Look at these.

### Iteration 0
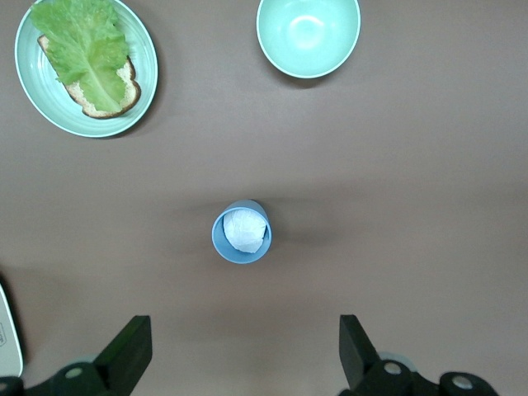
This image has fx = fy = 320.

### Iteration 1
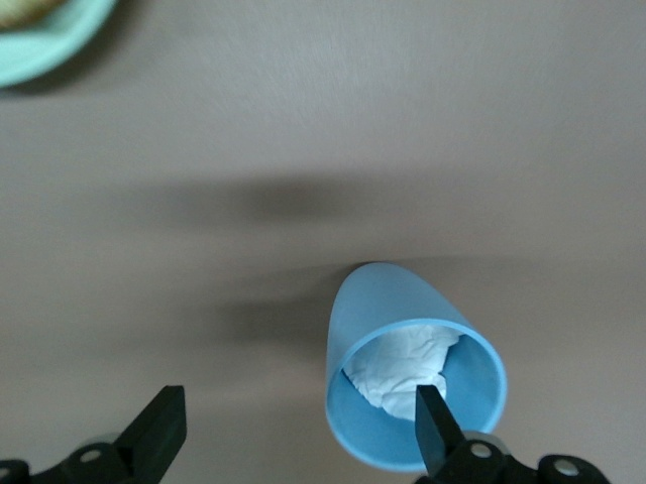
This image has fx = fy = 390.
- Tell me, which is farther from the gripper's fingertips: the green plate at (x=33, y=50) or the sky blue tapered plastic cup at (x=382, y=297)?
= green plate
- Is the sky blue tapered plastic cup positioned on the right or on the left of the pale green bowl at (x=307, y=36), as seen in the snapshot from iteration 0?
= left
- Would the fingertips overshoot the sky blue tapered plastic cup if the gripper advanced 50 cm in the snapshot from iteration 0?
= Yep
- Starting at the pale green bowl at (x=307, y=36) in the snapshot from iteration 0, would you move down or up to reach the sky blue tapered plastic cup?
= down
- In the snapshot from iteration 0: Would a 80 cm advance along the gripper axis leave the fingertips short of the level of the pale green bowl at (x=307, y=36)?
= Nope
